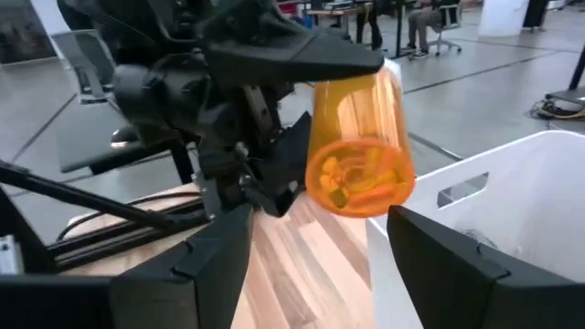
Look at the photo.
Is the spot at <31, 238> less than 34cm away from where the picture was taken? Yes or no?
No
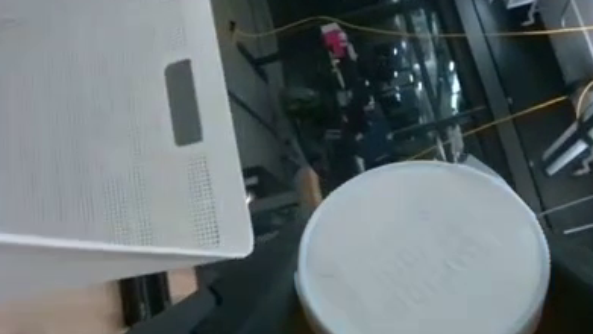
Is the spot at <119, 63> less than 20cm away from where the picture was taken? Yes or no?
No
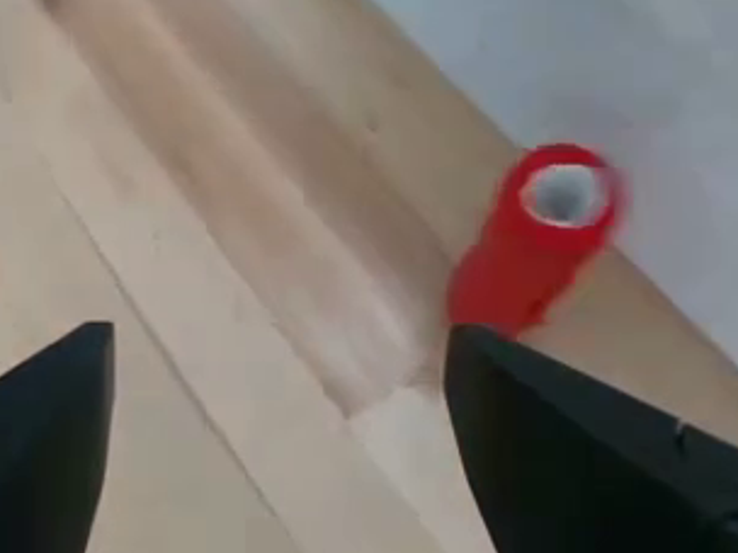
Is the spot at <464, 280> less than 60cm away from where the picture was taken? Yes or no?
Yes
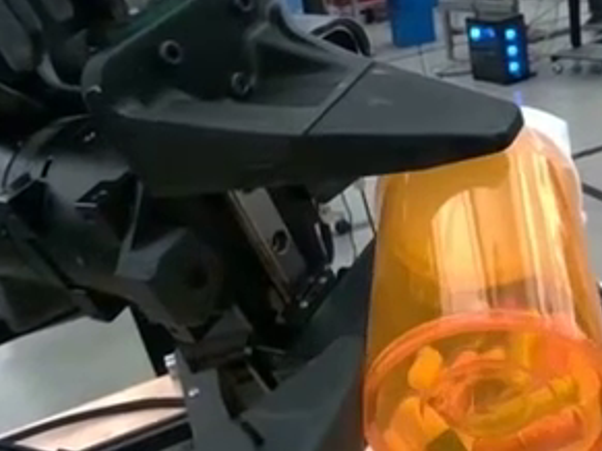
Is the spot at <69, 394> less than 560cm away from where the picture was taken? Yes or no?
Yes
